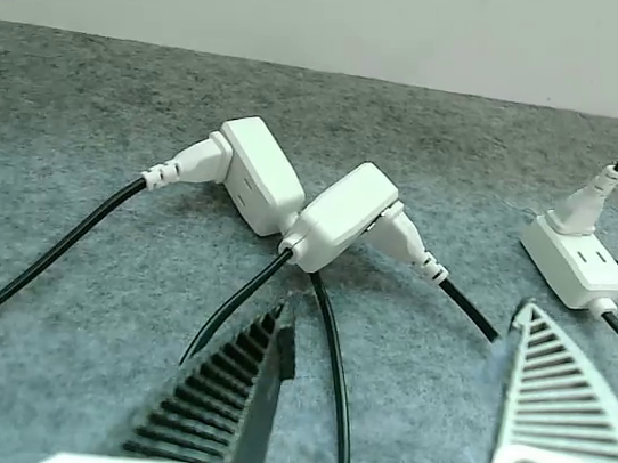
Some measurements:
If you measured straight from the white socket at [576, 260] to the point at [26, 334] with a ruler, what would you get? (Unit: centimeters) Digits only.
23.1

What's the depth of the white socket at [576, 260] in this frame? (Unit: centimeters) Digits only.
24.1

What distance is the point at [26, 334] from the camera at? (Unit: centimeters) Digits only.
17.6

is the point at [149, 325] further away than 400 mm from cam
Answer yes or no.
no

